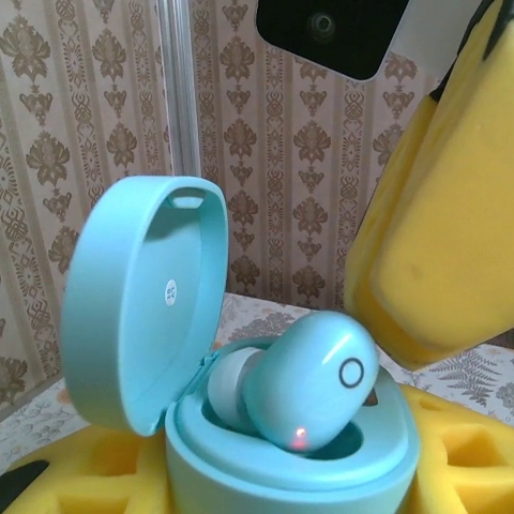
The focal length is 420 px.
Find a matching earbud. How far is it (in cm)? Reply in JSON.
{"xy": [295, 393], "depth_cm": 6.3}
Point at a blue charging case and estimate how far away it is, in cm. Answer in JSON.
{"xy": [114, 307], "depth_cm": 5.7}
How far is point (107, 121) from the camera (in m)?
0.65
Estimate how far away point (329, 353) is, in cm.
6.4
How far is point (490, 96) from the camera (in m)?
0.05
